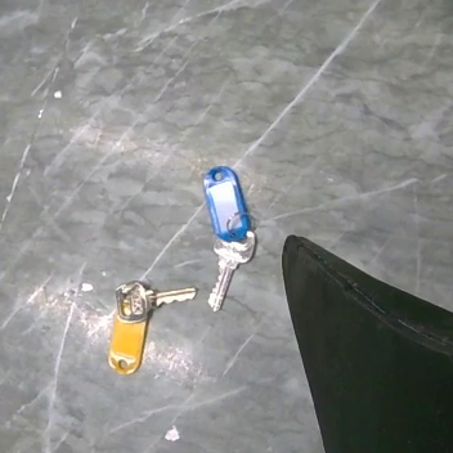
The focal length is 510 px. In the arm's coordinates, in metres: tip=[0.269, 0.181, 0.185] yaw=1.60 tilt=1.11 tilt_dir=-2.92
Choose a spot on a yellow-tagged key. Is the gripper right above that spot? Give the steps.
Yellow-tagged key: at (129, 340)
Spot straight below the gripper: (251, 267)
Error right in the picture: about -0.079 m
Error up in the picture: about -0.045 m
Picture right, in the arm's axes = (cos(yaw), sin(yaw)) = (cos(1.60), sin(1.60)) = (-0.029, 1.000)
Picture up, in the arm's axes = (-sin(yaw), cos(yaw)) = (-1.000, -0.029)
Move = error right * picture right + error up * picture up = -0.079 * (-0.029, 1.000) + (-0.045) * (-1.000, -0.029) = (0.047, -0.078) m
Goal = tip + move = (0.269, 0.181) + (0.047, -0.078) = (0.316, 0.103) m
Distance to move = sqrt(0.047^2 + (-0.078)^2) = 0.091 m
Lined up (within 0.02 m)? 0.091 >= 0.02, so no
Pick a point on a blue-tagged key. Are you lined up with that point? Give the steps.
Blue-tagged key: at (228, 207)
Spot straight below the gripper: (251, 267)
Error right in the picture: about -0.012 m
Error up in the picture: about 0.037 m
Picture right, in the arm's axes = (cos(yaw), sin(yaw)) = (cos(1.60), sin(1.60)) = (-0.029, 1.000)
Picture up, in the arm's axes = (-sin(yaw), cos(yaw)) = (-1.000, -0.029)
Move = error right * picture right + error up * picture up = -0.012 * (-0.029, 1.000) + 0.037 * (-1.000, -0.029) = (-0.037, -0.013) m
Goal = tip + move = (0.269, 0.181) + (-0.037, -0.013) = (0.232, 0.168) m
Distance to move = sqrt((-0.037)^2 + (-0.013)^2) = 0.039 m
Lined up (within 0.02 m)? 0.039 >= 0.02, so no
